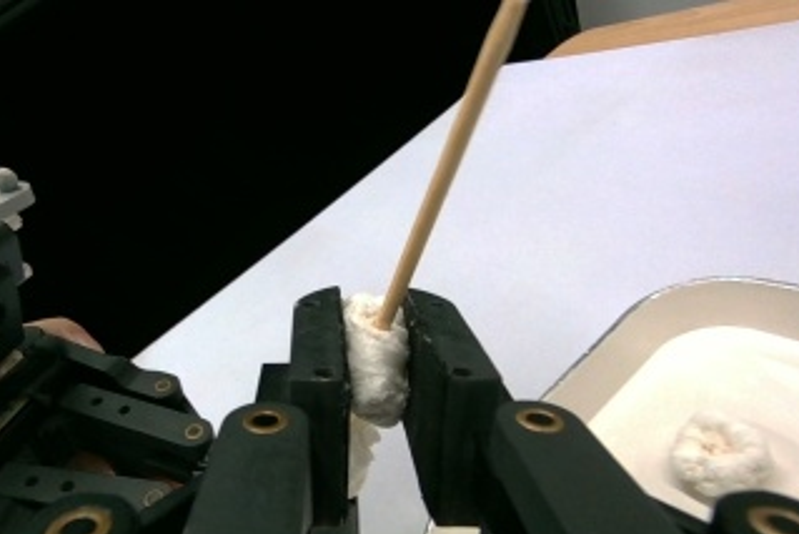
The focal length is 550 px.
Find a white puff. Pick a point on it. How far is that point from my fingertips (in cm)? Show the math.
Where the fingertips would meet: at (367, 332), depth: about 11.2 cm
White puff: at (722, 457), depth: about 14.7 cm
Ahead = object depth - fingertip depth = 14.7 - 11.2 = 3.5 cm
Right of the fingertips: about 9.9 cm
Down from the fingertips: about 3.6 cm
Total distance = sqrt(ahead^2 + right^2 + down^2) = sqrt(3.5^2 + 9.9^2 + 3.6^2) = 11.1 cm
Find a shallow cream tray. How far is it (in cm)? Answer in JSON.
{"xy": [737, 344], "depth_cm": 18.3}
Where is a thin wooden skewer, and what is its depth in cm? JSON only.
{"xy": [504, 28], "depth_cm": 6.8}
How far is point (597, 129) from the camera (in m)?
0.348
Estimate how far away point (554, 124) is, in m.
0.384
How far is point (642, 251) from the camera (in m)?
0.244
